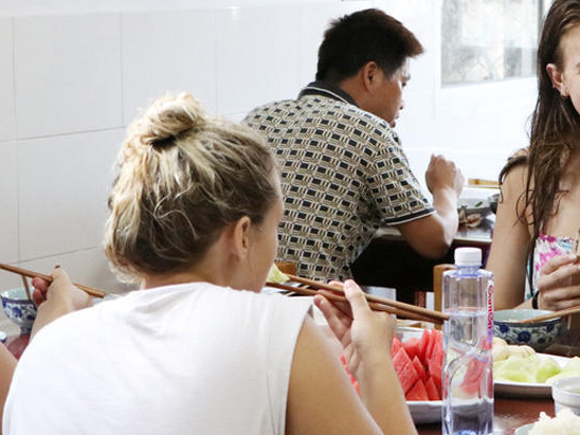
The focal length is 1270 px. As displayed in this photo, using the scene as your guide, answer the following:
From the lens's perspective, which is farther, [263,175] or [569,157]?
[569,157]

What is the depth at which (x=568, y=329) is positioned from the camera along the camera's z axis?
2.39m

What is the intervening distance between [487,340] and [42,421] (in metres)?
0.66

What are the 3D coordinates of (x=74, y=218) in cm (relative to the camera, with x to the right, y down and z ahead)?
(-61, 0, 361)

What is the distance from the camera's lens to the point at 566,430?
5.35ft

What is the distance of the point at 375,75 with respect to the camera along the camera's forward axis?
3.68 metres

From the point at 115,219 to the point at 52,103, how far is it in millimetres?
1951

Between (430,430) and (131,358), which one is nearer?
(131,358)

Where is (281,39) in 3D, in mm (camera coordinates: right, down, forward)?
(-30, -590, 4187)

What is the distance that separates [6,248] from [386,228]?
1.10m

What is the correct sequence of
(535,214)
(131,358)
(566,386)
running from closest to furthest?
1. (131,358)
2. (566,386)
3. (535,214)

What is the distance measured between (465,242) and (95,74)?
1149mm

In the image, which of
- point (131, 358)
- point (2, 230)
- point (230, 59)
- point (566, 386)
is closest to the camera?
point (131, 358)

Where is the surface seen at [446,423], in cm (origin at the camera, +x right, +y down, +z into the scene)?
(23, 30, 186)

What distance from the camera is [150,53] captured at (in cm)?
374

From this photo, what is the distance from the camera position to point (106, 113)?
3.66 m

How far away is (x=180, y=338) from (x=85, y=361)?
0.42ft

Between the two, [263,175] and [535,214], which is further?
[535,214]

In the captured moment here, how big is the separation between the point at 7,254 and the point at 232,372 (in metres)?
2.05

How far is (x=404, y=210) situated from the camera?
343 centimetres

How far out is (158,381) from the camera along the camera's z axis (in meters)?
1.47

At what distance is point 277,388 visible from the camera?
1472 millimetres

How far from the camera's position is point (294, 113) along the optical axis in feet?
11.4
